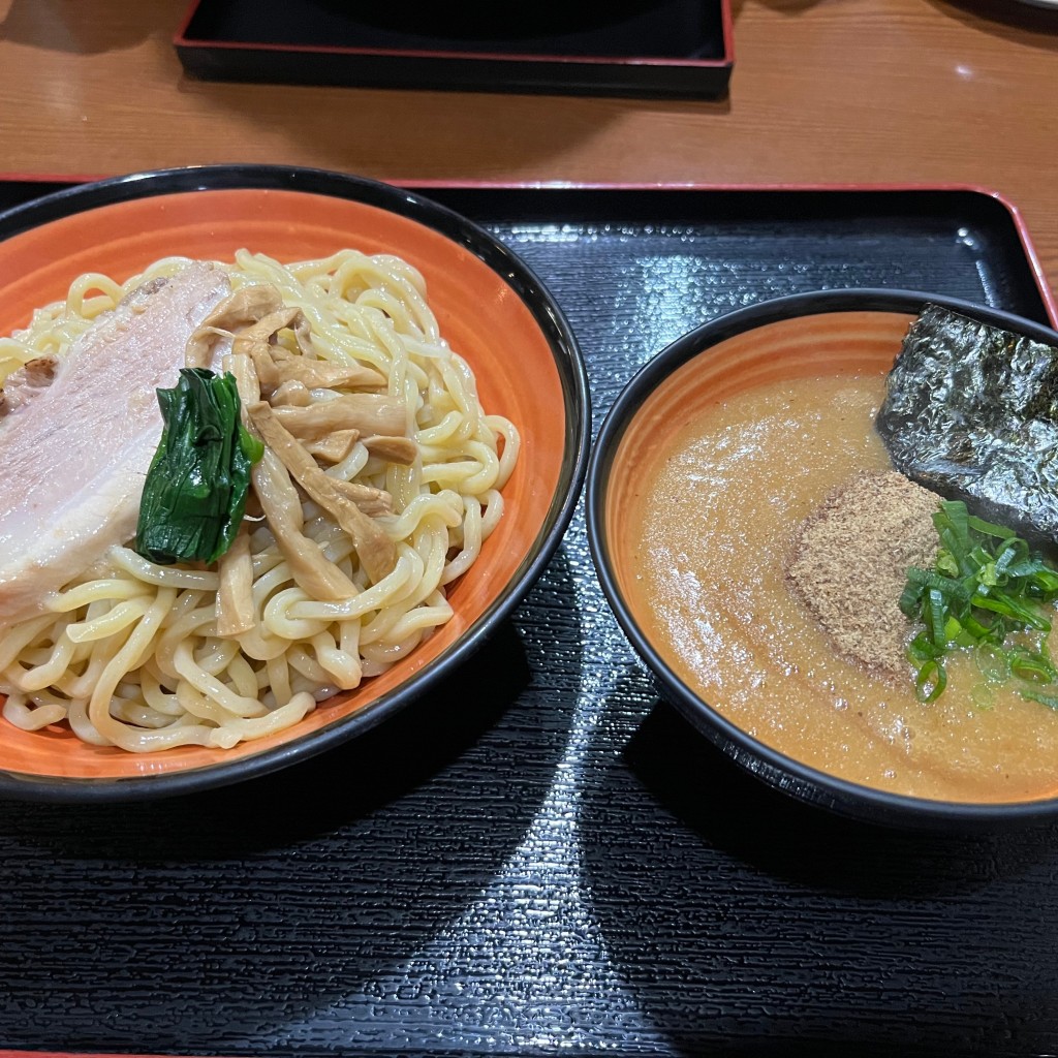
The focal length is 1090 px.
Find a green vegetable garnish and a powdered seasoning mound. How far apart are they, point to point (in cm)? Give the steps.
Green vegetable garnish: at (196, 471), depth ~ 31.3 cm
Powdered seasoning mound: at (865, 566), depth ~ 33.1 cm
Difference across the image ~ 20.0 cm
Depth difference = 33.1 - 31.3 = 1.8 cm
Distance = sqrt(difference across the image**2 + depth difference**2) = sqrt(20.0**2 + 1.8**2) = 20.1 cm
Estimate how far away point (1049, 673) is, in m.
0.31
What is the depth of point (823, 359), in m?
0.37
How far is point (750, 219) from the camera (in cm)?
47.7
